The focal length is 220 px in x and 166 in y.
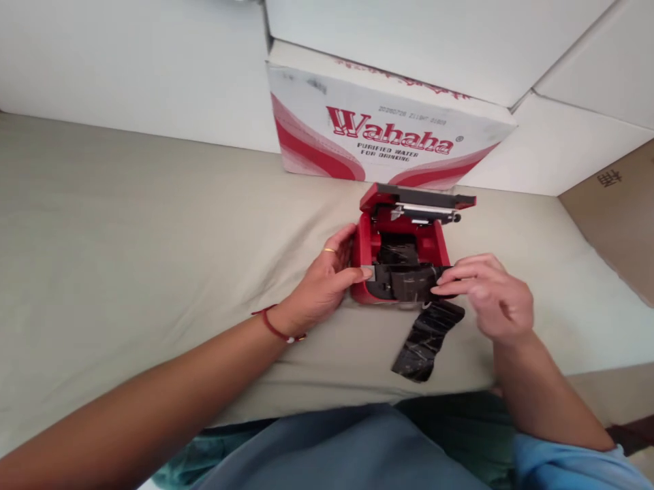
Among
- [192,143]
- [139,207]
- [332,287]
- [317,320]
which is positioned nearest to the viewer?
[332,287]

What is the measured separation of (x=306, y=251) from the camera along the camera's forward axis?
1.118 ft

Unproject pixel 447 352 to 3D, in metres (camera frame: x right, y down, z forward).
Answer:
(0.168, 0.204, 0.273)

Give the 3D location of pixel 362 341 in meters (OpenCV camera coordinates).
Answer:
(0.046, 0.168, 0.281)

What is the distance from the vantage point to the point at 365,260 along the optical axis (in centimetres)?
25.1

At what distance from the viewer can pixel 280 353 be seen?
0.819ft

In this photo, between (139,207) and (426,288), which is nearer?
(426,288)

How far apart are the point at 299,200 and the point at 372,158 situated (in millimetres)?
153

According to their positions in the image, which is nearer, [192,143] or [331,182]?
[331,182]

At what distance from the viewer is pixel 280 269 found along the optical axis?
1.063 feet

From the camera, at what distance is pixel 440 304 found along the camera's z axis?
272 millimetres

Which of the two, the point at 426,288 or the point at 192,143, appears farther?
the point at 192,143

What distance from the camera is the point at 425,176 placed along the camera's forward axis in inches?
15.54

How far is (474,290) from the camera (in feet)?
0.51

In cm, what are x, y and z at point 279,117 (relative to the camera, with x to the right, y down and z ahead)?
(-5.7, -21.8, 30.4)

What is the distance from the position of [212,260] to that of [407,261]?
254mm

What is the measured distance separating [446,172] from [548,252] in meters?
0.33

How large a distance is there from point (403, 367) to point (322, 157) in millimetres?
428

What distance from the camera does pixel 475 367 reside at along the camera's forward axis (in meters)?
0.26

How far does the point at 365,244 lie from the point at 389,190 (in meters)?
0.09

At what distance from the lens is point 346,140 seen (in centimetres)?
32.0

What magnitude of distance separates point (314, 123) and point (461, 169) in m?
0.27

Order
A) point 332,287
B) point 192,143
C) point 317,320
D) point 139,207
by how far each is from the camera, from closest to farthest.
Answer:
1. point 332,287
2. point 317,320
3. point 139,207
4. point 192,143
